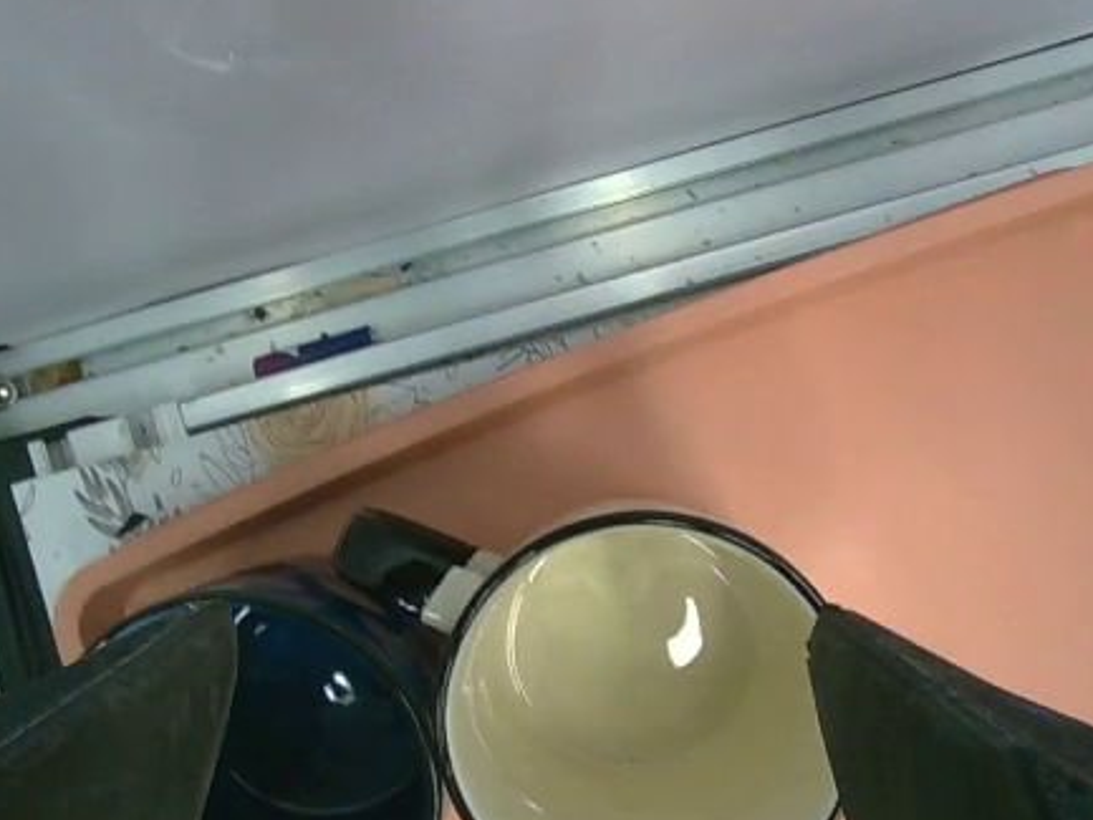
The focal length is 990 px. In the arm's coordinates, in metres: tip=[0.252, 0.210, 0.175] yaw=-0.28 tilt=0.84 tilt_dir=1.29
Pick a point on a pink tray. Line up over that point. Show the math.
Pink tray: pixel (998, 415)
Where the gripper would land: (528, 591)
Error right in the picture ≈ 0.132 m
Error up in the picture ≈ 0.042 m
Picture right, in the arm's axes = (cos(yaw), sin(yaw)) = (cos(-0.28), sin(-0.28)) = (0.961, -0.276)
Picture up, in the arm's axes = (-sin(yaw), cos(yaw)) = (0.276, 0.961)
Move = error right × picture right + error up × picture up = 0.132 × (0.961, -0.276) + 0.042 × (0.276, 0.961) = (0.138, 0.004) m
New position = tip + move = (0.252, 0.210) + (0.138, 0.004) = (0.390, 0.214) m
Distance to move = √(0.138² + 0.004²) = 0.138 m
Already lined up (within 0.02 m)? 0.138 ≥ 0.02, so no
